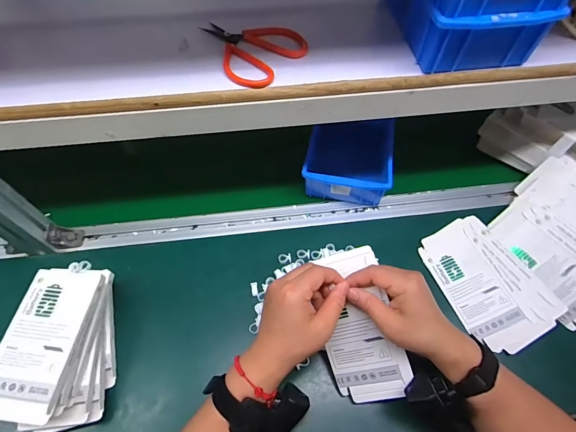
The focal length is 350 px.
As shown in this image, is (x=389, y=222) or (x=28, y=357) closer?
(x=28, y=357)

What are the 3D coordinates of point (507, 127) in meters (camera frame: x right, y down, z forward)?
(0.361, -0.146, 0.574)

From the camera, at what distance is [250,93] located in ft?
1.232

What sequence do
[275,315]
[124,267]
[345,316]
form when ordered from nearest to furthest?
[275,315] → [345,316] → [124,267]

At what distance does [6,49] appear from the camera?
0.468 m

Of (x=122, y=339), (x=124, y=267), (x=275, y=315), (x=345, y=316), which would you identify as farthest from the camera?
(x=124, y=267)

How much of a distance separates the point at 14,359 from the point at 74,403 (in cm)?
7.6

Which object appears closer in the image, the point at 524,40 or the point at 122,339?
the point at 524,40

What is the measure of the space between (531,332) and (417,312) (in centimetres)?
21.1

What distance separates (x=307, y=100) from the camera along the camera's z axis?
392 mm

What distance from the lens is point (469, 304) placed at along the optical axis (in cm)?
47.4

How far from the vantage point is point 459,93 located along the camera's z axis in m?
0.416

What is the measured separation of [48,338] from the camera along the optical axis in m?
0.380

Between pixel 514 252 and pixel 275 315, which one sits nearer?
pixel 275 315

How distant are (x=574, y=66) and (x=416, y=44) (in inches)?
7.36

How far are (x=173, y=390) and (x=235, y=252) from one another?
0.192 metres

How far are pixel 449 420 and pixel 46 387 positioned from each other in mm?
437

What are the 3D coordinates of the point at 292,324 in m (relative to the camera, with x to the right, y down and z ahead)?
(0.004, 0.106, 0.340)

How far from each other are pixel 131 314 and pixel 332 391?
11.06 inches

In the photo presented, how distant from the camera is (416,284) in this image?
0.356 metres

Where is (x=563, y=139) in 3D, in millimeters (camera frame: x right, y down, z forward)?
(420, -116, 531)

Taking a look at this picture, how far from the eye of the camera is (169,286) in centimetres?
49.4

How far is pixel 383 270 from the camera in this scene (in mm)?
373
